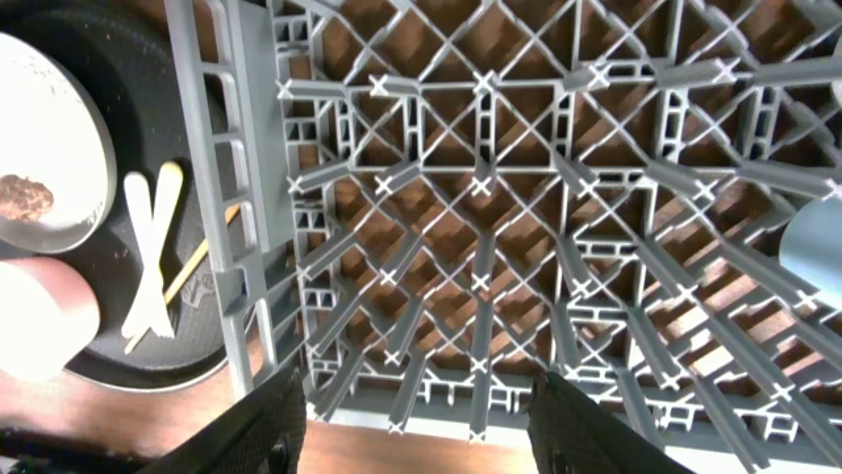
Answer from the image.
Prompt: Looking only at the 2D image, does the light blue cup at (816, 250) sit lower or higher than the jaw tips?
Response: Higher

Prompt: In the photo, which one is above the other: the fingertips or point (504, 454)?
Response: The fingertips

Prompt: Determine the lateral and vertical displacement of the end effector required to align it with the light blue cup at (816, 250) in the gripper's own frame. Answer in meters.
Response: 0.226 meters to the right / 0.037 meters down

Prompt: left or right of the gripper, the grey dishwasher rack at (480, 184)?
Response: Right

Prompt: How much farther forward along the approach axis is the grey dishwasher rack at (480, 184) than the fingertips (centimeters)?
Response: 15.7 centimeters

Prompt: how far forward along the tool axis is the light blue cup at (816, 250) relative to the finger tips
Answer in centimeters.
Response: 14.6 centimeters

